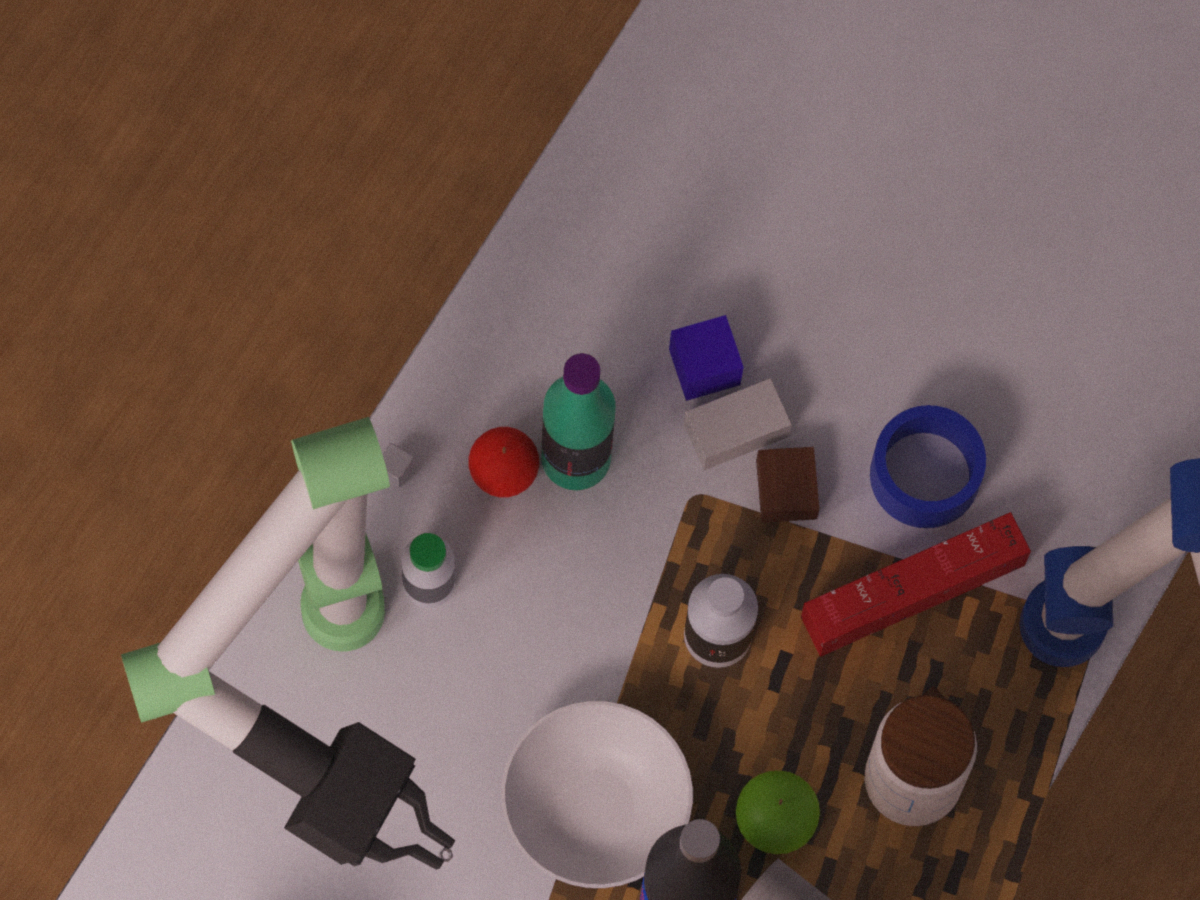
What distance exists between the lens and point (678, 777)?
374.9cm

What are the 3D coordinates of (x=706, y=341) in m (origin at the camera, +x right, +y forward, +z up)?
(0.091, 3.851, 0.093)

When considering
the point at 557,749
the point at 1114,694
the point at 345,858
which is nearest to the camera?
the point at 345,858

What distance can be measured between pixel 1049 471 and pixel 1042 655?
170 mm

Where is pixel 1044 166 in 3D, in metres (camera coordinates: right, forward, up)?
(0.390, 3.961, 0.249)

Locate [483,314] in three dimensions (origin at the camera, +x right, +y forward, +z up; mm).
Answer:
(-101, 3906, 117)

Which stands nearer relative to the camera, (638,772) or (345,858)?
(345,858)

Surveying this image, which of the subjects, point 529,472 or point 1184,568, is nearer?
point 529,472

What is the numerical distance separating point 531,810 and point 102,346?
1181 mm

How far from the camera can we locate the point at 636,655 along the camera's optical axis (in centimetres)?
381.6

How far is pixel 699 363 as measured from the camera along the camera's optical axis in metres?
3.85

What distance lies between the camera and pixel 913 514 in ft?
12.55

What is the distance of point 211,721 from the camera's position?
336.1 cm

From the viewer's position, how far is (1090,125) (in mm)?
3974

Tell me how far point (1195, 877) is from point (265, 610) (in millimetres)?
1235

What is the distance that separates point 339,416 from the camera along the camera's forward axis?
474.7 cm

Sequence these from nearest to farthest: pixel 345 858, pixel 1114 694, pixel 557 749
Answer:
pixel 345 858
pixel 557 749
pixel 1114 694

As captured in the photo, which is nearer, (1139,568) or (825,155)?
(1139,568)

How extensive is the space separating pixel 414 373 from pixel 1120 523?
61.9cm

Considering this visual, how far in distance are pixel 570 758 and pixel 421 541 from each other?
0.22m

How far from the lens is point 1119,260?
3936mm

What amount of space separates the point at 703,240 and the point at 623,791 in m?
0.50

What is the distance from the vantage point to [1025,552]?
149.78 inches
